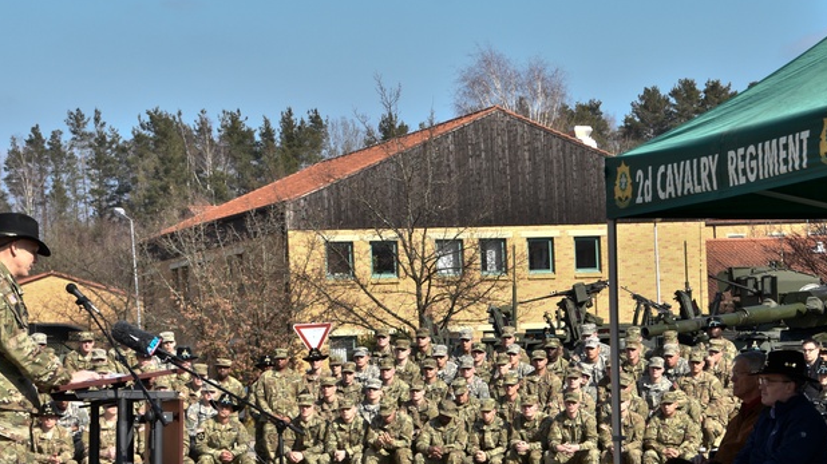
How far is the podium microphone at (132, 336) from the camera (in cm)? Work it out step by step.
Edges: (111, 327), (156, 349)
Physical size across the view ≈ 29.2 cm
Size in pixels = √((156 − 111)² + (349 − 327)²) = 50 px
Focal length ≈ 1830 px
Distance = focal length × physical size / size in pixels = 1830 × 29.2 / 50 = 1068.7 cm
